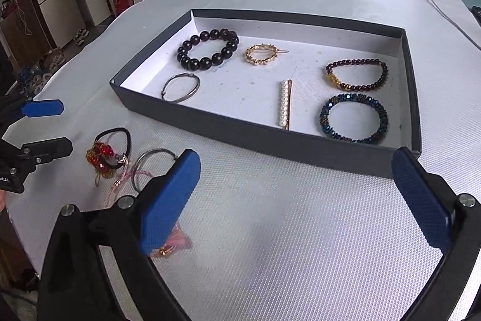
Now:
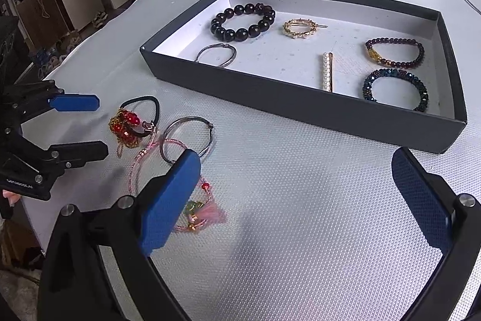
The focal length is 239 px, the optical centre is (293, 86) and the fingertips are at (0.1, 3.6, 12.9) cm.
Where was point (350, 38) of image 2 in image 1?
[311, 62]
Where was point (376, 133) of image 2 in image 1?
[329, 164]
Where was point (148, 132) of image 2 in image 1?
[120, 164]
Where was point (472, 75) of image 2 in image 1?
[441, 91]
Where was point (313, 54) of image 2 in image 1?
[273, 82]
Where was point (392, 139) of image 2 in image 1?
[347, 168]
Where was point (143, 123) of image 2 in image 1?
[116, 155]
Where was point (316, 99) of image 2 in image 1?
[268, 135]
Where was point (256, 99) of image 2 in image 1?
[215, 132]
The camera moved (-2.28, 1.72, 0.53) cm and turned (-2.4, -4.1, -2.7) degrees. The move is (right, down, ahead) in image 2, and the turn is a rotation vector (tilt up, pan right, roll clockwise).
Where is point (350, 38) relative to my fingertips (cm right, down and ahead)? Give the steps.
Match in image 1: (311, 62)
Lens distortion: too large to triangulate
Depth by eye ≈ 26.0 cm
Right of the camera ≈ 6.3 cm
Down from the camera ≈ -5.4 cm
Offset = (right, down, depth) - fingertips = (6.3, -5.4, 26.0) - (0.1, 3.6, 12.9) = (6.2, -9.0, 13.1) cm
Would the fingertips close on that exact spot? no
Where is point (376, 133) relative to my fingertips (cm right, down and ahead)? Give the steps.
Match in image 1: (329, 164)
Lens distortion: too large to triangulate
Depth by eye ≈ 16.3 cm
Right of the camera ≈ 5.9 cm
Down from the camera ≈ 3.4 cm
Offset = (right, down, depth) - fingertips = (5.9, 3.4, 16.3) - (0.1, 3.6, 12.9) = (5.8, -0.2, 3.4) cm
Would the fingertips close on that exact spot? no
